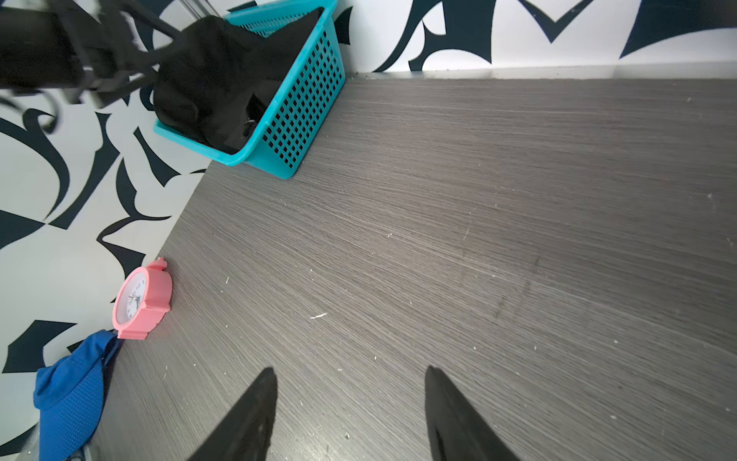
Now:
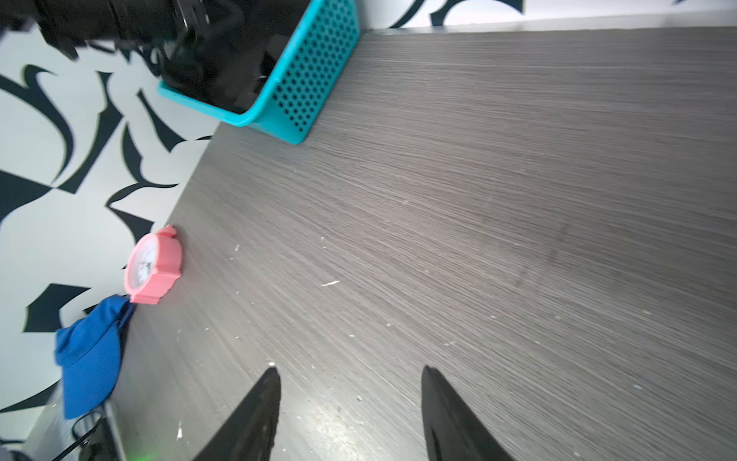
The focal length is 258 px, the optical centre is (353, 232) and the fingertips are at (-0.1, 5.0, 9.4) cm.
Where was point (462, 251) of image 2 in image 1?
[443, 282]
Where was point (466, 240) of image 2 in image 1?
[447, 272]
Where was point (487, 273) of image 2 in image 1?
[468, 304]
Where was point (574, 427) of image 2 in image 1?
[556, 460]
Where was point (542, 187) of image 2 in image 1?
[514, 221]
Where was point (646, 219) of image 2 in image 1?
[609, 252]
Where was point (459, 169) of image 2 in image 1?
[439, 203]
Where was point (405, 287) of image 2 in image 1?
[390, 319]
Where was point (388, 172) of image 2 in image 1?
[373, 206]
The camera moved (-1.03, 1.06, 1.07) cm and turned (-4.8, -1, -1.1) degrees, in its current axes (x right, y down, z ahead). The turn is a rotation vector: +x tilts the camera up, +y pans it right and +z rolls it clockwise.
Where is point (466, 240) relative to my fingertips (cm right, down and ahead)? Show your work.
In image 1: (447, 272)
Lens distortion: small
With the camera's turn undone = (447, 272) rotated by (4.8, 1, 1.1) degrees = (451, 252)
Disparity in x = 451 − 466 = -15 px
Pixels from centre = 451 − 353 = 98 px
Depth = (focal length × move right − pixels from centre × move ahead) ÷ disparity = (258 × (-1.03) − 98 × 1.07) ÷ (-15) = (-265.74 − 104.86) ÷ (-15) = -370.6 ÷ (-15) = 24.7 cm
Right of the camera = (x − centre x) × depth ÷ focal length = (466 − 353) × 24.7 ÷ 258 = 10.8 cm
Down from the camera = (y − centre y) × depth ÷ focal length = (240 − 232) × 24.7 ÷ 258 = 0.8 cm
From the fingertips = (right, down, depth) − fingertips = (10.8, 0.8, 24.7) − (-0.1, 5.0, 9.4) = (10.9, -4.2, 15.3) cm
Between the fingers? no
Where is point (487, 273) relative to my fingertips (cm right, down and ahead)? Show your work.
In image 1: (468, 304)
Lens distortion: small
With the camera's turn undone = (468, 304) rotated by (4.8, 1, 1.1) degrees = (470, 284)
Disparity in x = 470 − 487 = -17 px
Pixels from centre = 470 − 353 = 117 px
Depth = (focal length × move right − pixels from centre × move ahead) ÷ disparity = (258 × (-1.03) − 117 × 1.07) ÷ (-17) = (-265.74 − 125.19) ÷ (-17) = -390.93 ÷ (-17) = 23.0 cm
Right of the camera ≈ 12.1 cm
Down from the camera ≈ 3.4 cm
From the fingertips = (right, down, depth) − fingertips = (12.1, 3.4, 23.0) − (-0.1, 5.0, 9.4) = (12.2, -1.6, 13.6) cm
Between the fingers? no
